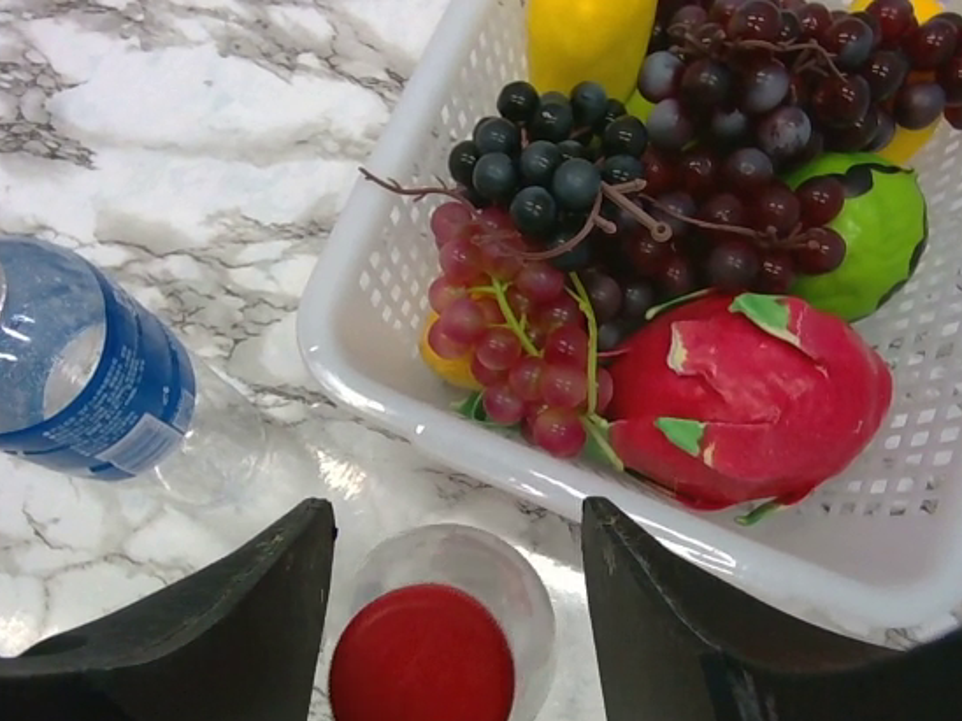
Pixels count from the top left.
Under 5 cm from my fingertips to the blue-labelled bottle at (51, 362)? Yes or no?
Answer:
No.
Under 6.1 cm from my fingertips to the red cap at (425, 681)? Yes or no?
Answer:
Yes.
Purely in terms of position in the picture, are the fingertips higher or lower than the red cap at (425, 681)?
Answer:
Higher.
